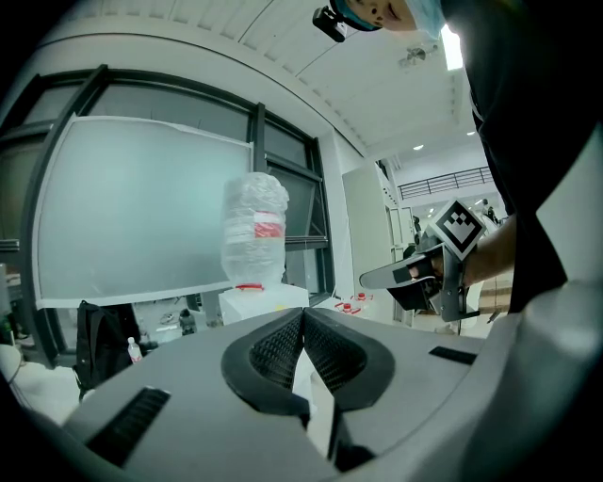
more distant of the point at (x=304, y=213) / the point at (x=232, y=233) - The point at (x=304, y=213)
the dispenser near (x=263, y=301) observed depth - 48cm
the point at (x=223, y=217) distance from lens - 54cm
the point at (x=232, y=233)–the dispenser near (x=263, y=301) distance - 28cm
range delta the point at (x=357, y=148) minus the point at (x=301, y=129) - 61cm
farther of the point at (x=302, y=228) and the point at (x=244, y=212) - The point at (x=302, y=228)
